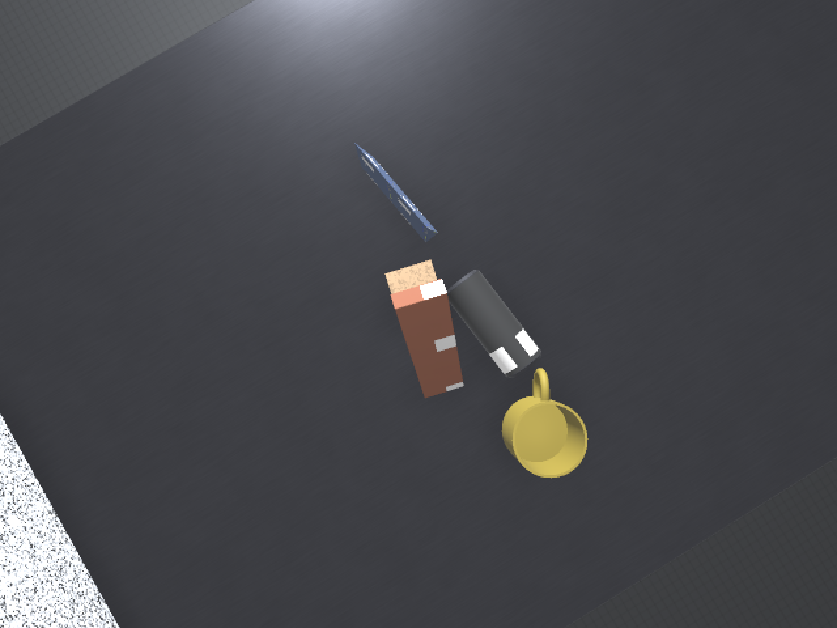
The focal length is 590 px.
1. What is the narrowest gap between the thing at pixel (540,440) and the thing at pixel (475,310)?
8 mm
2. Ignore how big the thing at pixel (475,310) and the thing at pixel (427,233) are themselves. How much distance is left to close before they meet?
67 mm
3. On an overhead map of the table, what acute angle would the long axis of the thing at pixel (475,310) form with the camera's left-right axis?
53 degrees
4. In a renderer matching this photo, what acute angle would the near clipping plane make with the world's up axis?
87 degrees
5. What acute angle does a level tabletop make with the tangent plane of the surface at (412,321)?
62 degrees
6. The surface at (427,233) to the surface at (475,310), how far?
109 mm
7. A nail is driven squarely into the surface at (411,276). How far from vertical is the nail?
0 degrees
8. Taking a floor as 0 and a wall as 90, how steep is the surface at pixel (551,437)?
0 degrees
